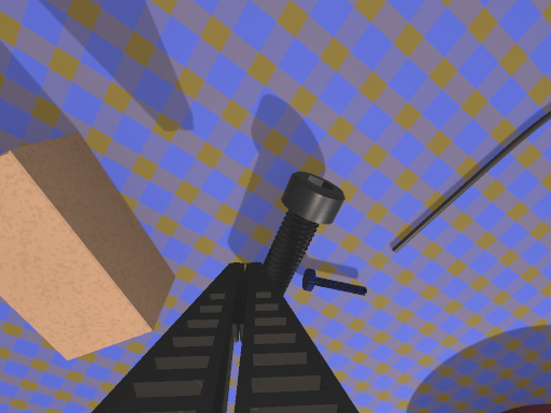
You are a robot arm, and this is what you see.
Q: How far apart are the bolt seen at 299,228 and the box seen at 75,250 in real space, point to point?
(A) 0.103 m
(B) 0.072 m
(C) 0.036 m
(D) 0.051 m
A: (A) 0.103 m
Q: What depth would a depth sensor at the camera report for the box seen at 75,250?
(A) 0.228 m
(B) 0.120 m
A: (B) 0.120 m
Q: Give me the range from the camera to the bolt seen at 299,228.
(A) 0.680 m
(B) 0.148 m
(C) 0.317 m
(D) 1.460 m
A: (B) 0.148 m
